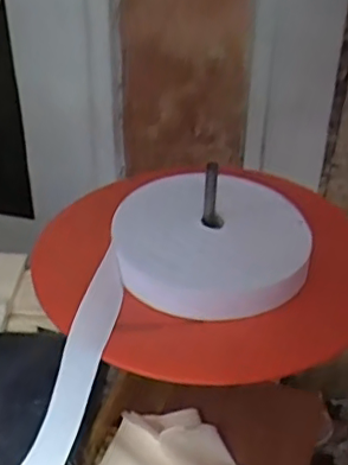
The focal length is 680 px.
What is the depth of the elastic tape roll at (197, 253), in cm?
47.7
